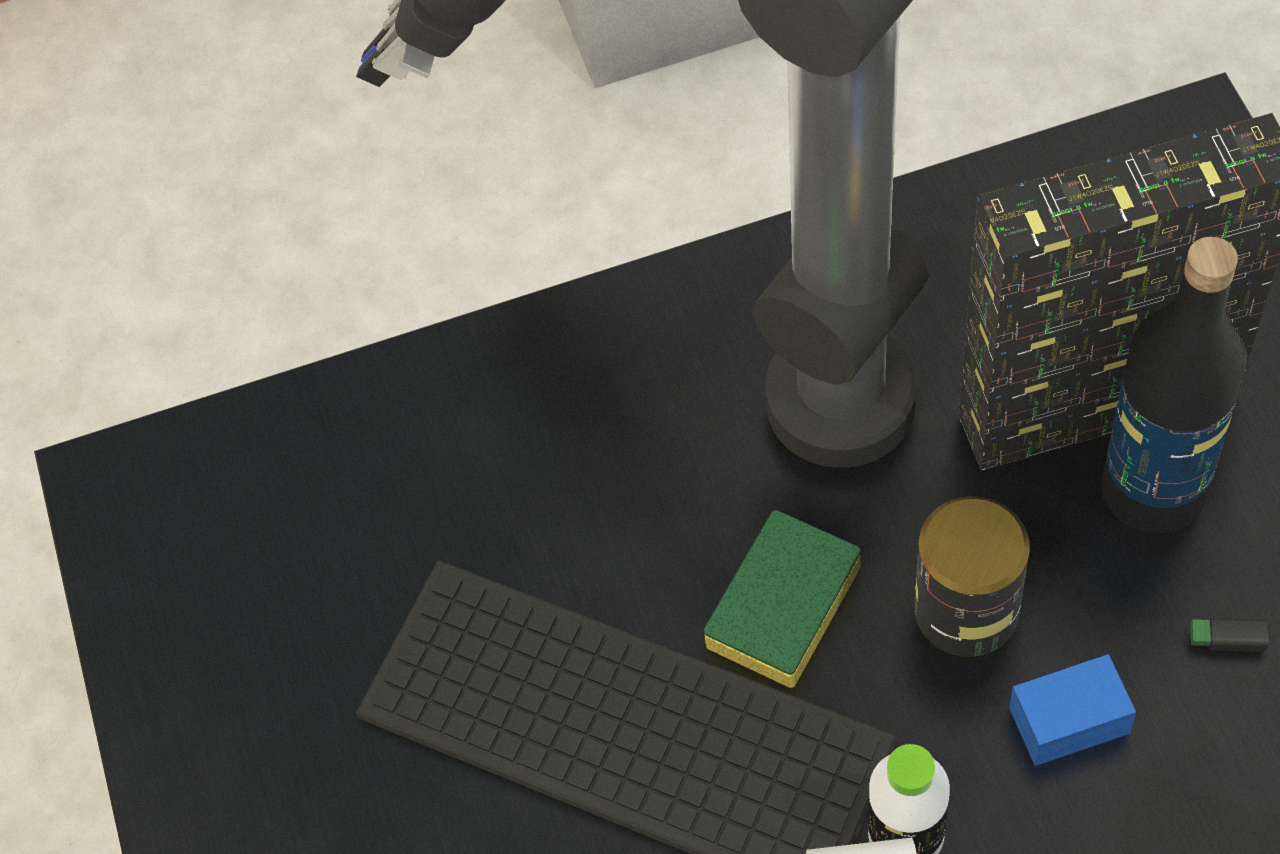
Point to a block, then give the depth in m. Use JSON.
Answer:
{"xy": [1072, 709], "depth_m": 1.523}

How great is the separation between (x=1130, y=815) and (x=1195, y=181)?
42.9 cm

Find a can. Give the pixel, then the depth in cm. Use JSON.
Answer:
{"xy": [970, 575], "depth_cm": 150.1}

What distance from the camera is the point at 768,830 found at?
1.522 metres

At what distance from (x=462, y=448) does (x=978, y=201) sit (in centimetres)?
46.7

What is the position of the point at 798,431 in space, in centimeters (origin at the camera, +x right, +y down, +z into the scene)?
(11.6, 0.3, 165.2)

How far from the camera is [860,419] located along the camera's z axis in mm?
1652

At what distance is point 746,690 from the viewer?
5.161ft

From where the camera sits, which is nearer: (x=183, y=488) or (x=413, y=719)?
(x=413, y=719)

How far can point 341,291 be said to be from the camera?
110.86 inches

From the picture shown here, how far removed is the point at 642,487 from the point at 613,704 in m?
0.182

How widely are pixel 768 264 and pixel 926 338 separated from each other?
140 mm

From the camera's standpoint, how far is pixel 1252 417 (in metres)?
1.667

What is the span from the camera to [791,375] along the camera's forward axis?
1675 mm

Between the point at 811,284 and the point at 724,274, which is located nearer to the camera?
the point at 811,284

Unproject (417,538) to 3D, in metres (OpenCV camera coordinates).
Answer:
(-0.165, 0.083, 1.672)

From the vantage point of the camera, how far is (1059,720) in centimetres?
152.0

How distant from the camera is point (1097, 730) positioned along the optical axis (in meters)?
1.525

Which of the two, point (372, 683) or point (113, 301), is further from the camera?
point (113, 301)
